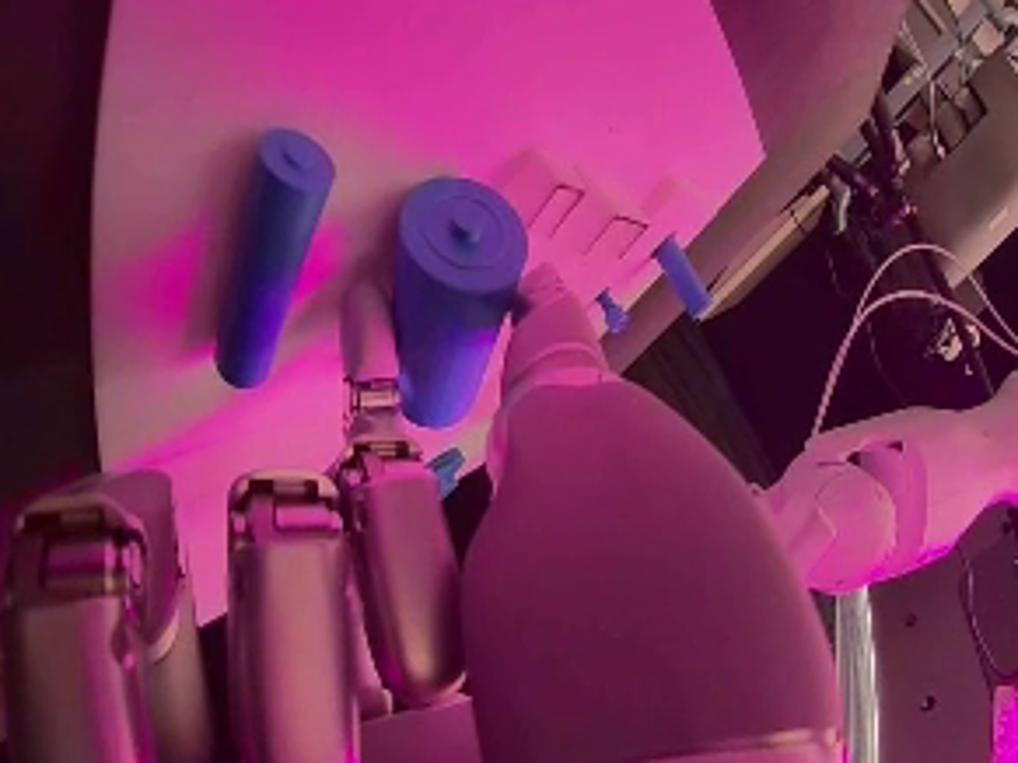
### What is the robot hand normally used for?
Grasping and handling objects

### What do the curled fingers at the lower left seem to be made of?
They seem to be made mostly of metal.

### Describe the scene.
A robot hand holds a thick blue cylinder between its thumb and a finger, above a pale surface lit in pink. A thinner blue cylinder is to the left, and a few small blue pieces and pale blocks are to the right. Cables and other equipment are visible in the background.

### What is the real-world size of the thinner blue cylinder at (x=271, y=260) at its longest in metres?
0.049

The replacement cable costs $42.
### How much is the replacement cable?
The replacement cable costs $42.

